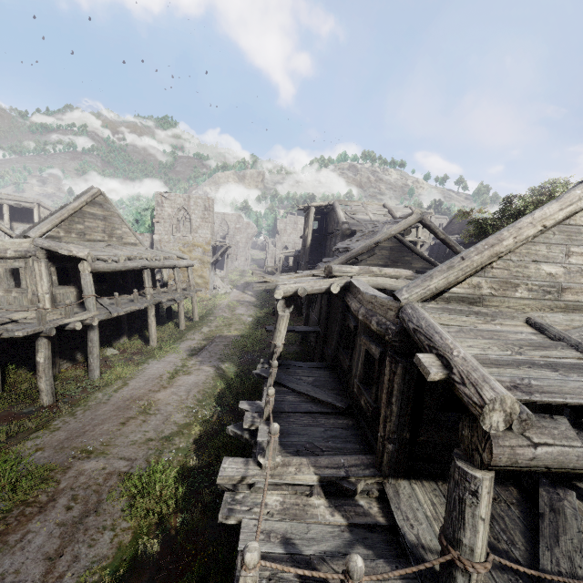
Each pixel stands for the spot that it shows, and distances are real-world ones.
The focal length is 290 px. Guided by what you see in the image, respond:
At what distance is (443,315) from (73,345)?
53.4 ft

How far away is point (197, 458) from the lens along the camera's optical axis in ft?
26.5

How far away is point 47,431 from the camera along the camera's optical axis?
28.9 ft

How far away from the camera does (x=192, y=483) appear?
732cm

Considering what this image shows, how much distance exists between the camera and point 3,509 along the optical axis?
6090 mm

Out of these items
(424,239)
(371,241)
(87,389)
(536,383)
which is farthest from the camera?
(424,239)

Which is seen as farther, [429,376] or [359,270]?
[359,270]

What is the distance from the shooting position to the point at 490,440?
314 centimetres

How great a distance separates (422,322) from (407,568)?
9.83ft

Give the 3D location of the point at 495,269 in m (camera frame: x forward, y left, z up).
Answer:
(5.47, -3.82, 0.42)

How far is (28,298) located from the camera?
12.7m

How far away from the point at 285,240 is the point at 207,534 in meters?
53.6

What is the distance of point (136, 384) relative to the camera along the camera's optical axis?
11.9 m

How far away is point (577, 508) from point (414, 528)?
2799mm

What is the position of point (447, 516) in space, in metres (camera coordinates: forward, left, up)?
(3.40, -1.82, -2.63)

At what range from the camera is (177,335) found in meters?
20.0

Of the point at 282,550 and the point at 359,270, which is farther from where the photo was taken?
the point at 359,270

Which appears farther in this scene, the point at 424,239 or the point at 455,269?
the point at 424,239

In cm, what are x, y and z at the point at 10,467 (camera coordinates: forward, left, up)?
(683, 659, -413)

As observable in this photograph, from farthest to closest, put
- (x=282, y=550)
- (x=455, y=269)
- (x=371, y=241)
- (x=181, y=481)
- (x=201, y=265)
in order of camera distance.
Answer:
(x=201, y=265) > (x=371, y=241) > (x=181, y=481) > (x=455, y=269) > (x=282, y=550)

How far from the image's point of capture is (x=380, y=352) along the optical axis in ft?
18.9

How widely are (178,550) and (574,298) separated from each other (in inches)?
357

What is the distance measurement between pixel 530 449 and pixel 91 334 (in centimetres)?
1464
